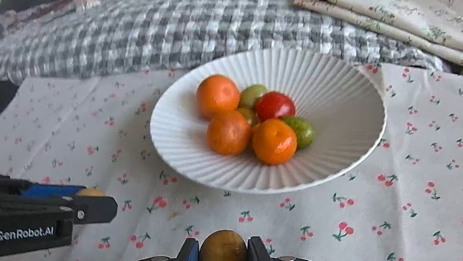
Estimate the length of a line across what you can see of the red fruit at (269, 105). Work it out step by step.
Real size ~ 3.7 cm
Edge pixels: (255, 108), (293, 101)
Size in the image = sqrt((293 - 255)**2 + (108 - 101)**2) = 39 px
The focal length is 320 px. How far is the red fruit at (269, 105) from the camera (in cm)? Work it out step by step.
Distance from the camera = focal length * real size / size in the image = 320 * 3.7 / 39 = 30.4 cm
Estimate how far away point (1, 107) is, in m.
0.502
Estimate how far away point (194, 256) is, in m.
0.119
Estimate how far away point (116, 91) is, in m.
0.429
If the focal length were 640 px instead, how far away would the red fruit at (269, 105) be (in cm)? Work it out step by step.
Distance from the camera = focal length * real size / size in the image = 640 * 3.7 / 39 = 60.7 cm
